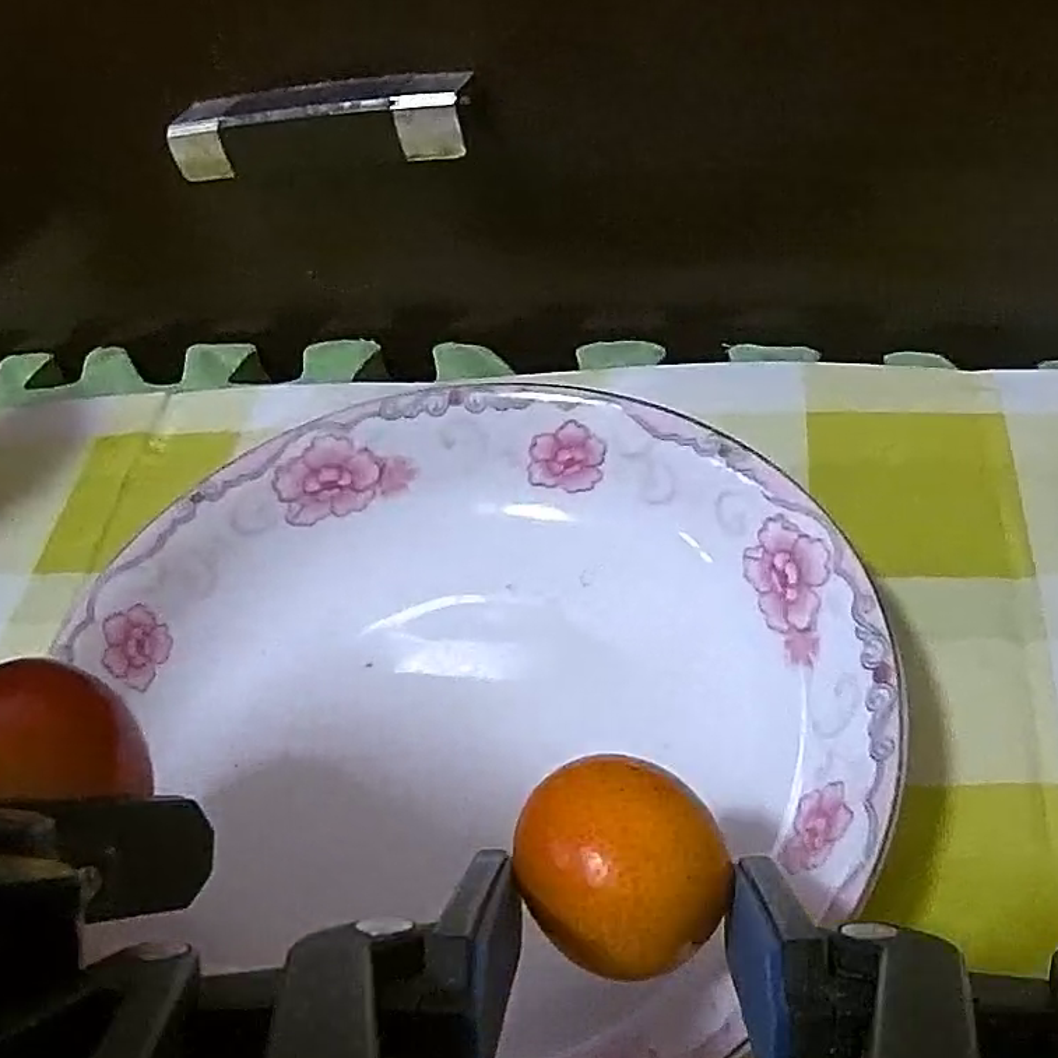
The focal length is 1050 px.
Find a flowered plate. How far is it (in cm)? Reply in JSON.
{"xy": [425, 597], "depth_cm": 24.8}
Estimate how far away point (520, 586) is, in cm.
24.7
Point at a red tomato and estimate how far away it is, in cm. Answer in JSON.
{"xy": [45, 730], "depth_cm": 15.1}
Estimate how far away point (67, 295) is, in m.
0.33
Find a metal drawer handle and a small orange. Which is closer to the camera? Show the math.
Metal drawer handle: at (324, 125), depth: about 25.2 cm
Small orange: at (619, 856), depth: about 13.2 cm
Compare the depths: 13.2 < 25.2
Closer to the camera: small orange
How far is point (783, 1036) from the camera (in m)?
0.10
